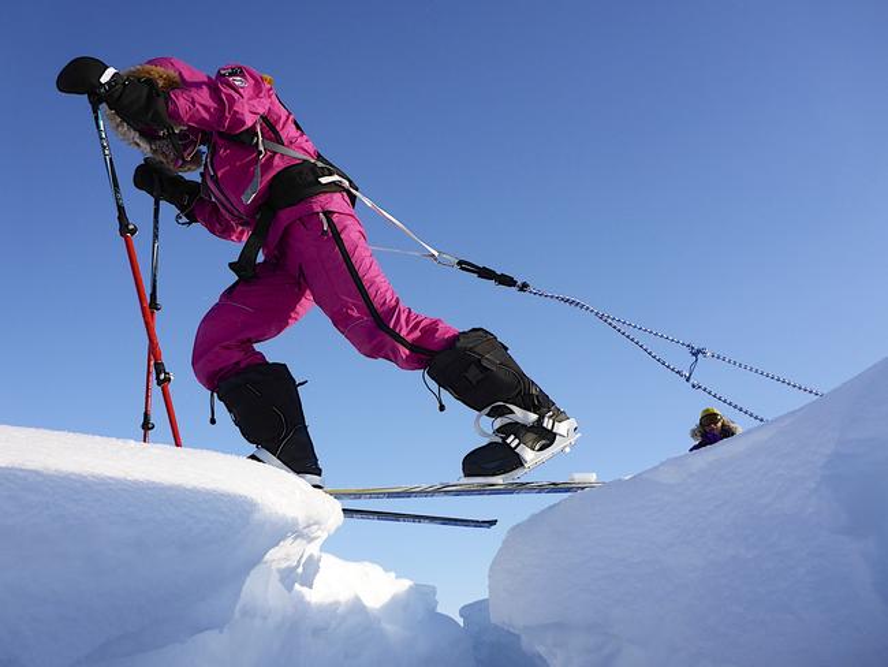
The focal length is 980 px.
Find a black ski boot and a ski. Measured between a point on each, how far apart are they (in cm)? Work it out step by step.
Black ski boot: pixel (502, 405), depth ~ 313.0 cm
Ski: pixel (467, 489), depth ~ 313.5 cm
Gap in the image plane ~ 29.2 cm
Depth gap = 313.5 - 313.0 = 0.5 cm
Straight-line distance = sqrt(gap in the image plane**2 + depth gap**2) = sqrt(29.2**2 + 0.5**2) = 29.2 cm
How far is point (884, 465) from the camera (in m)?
1.832
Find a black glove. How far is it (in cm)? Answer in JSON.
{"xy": [118, 94], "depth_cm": 296.2}
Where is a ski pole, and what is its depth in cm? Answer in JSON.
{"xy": [137, 276], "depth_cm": 375.5}
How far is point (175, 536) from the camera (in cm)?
186.8
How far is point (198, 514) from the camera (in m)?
1.917
